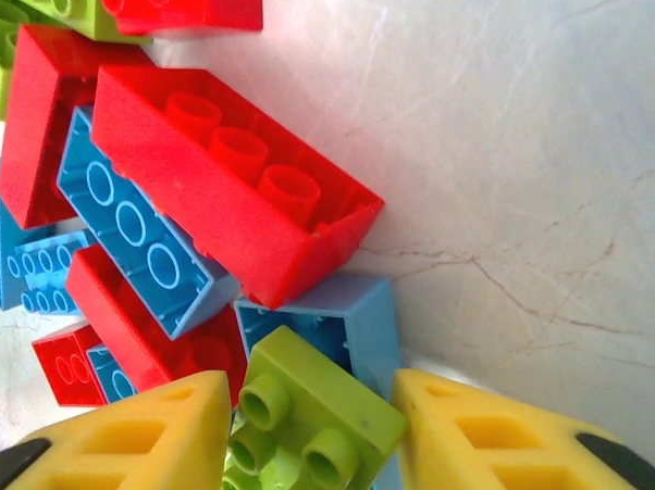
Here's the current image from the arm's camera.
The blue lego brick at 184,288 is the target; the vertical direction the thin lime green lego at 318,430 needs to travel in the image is up.
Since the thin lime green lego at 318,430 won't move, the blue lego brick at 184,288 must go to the right in the image to meet it.
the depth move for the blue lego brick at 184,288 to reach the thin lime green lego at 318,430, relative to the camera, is closer
